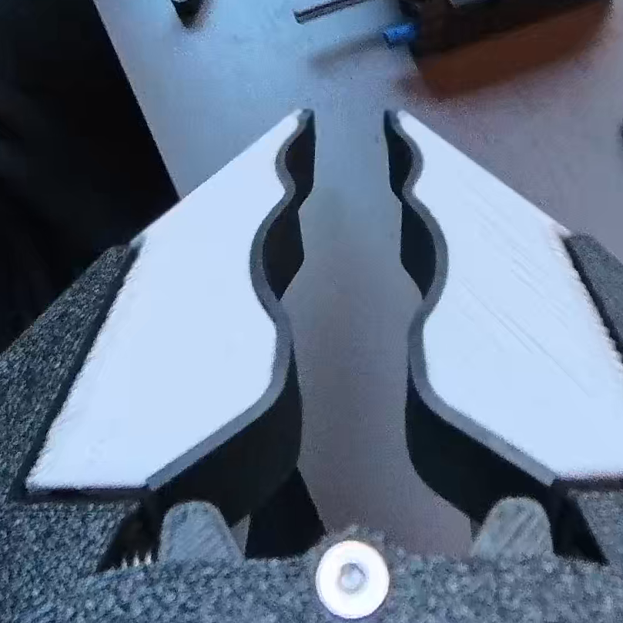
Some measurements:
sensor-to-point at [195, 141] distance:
0.17 m.
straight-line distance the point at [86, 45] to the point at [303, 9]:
0.15 m.
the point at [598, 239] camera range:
0.16 m.
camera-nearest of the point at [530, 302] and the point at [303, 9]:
The point at [530, 302].
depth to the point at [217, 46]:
0.17 m.
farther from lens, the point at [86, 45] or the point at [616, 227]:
The point at [86, 45].
